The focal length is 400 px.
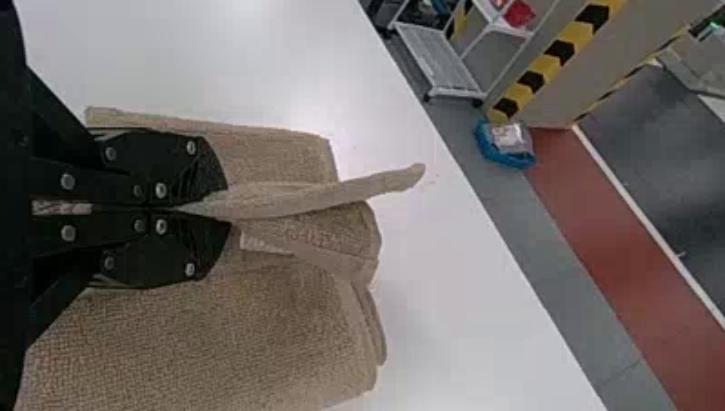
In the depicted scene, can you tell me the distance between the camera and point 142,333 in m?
0.211

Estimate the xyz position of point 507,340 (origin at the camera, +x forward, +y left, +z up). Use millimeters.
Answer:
(340, -126, -117)

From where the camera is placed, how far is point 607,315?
1746mm

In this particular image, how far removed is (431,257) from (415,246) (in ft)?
0.060

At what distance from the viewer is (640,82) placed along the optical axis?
13.789 feet

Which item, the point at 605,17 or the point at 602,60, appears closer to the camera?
the point at 605,17

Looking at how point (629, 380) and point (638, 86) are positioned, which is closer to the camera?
point (629, 380)

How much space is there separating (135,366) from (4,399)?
0.396ft

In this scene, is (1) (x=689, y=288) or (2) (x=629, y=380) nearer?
(2) (x=629, y=380)

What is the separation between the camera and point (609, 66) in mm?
2128

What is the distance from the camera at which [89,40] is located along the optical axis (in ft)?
1.067

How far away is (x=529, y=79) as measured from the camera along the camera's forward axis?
6.711 ft

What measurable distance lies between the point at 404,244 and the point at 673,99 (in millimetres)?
5489

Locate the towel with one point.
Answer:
[208,344]

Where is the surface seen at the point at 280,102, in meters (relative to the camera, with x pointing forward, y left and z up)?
(0.383, 0.080, 0.100)

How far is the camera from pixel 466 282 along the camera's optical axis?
35.6cm

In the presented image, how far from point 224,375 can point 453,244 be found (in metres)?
0.235

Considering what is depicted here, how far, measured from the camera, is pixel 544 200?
2.049 m
